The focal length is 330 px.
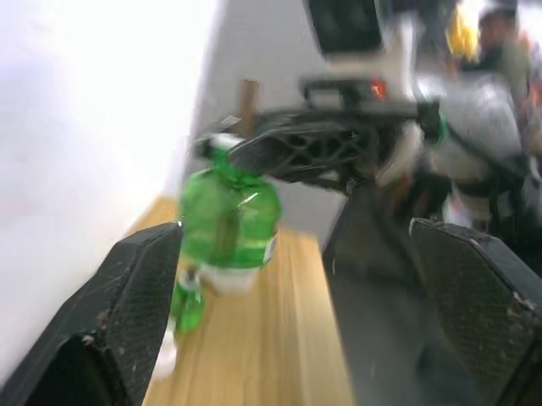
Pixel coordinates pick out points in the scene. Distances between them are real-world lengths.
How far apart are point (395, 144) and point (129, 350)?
158 mm

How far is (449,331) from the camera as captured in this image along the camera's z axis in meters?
0.078

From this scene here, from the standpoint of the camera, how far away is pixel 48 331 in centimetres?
5.7

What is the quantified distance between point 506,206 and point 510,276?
10.43 inches

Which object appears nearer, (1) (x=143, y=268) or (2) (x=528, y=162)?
(1) (x=143, y=268)

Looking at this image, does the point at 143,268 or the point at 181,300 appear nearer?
the point at 143,268

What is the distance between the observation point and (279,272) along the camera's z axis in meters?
0.469

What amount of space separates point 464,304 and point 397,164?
116 mm

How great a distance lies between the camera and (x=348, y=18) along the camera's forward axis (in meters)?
0.161

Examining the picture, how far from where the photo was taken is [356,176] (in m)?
0.171

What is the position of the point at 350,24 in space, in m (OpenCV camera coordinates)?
(0.041, -0.086, 0.163)

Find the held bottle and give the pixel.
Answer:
(230,218)

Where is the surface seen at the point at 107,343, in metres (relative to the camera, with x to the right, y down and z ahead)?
(-0.028, 0.025, 0.058)

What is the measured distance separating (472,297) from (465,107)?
23.0 centimetres

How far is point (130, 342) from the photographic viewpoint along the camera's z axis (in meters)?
0.065

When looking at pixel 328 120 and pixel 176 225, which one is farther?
pixel 328 120

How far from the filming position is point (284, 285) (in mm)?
448

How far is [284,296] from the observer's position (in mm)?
427
